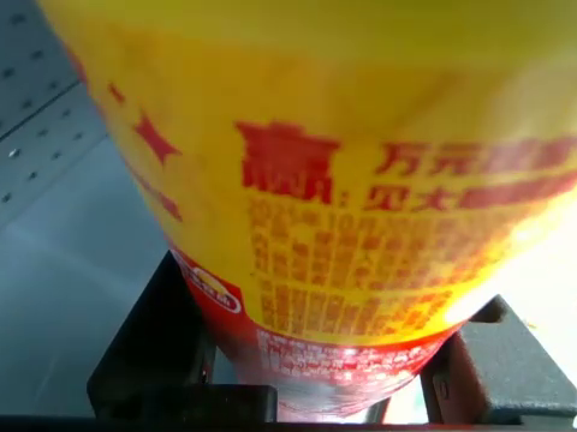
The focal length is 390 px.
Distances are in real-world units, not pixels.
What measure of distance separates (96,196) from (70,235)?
3.7cm

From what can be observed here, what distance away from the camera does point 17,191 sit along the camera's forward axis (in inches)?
11.06

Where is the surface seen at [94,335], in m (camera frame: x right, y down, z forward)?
(-0.118, 0.073, 0.238)

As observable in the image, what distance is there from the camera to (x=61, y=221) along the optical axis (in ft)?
0.94

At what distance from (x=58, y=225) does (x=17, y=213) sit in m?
0.03

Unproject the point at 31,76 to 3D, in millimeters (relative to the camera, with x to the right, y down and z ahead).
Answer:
(-167, -91, 256)

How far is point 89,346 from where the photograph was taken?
0.768ft

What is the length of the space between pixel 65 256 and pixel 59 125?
0.10 meters

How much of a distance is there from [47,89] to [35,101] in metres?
0.01

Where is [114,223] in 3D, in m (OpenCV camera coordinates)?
(-0.127, 0.006, 0.287)

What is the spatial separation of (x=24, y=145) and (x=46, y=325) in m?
0.13

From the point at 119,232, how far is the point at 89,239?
2.1cm

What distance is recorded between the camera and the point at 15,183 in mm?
277

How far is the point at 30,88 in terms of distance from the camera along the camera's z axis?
0.851ft

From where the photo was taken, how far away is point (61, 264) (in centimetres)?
26.4

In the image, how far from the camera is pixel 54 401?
0.21 metres

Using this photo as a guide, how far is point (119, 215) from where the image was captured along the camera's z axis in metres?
0.29

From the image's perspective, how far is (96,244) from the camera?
0.28 metres
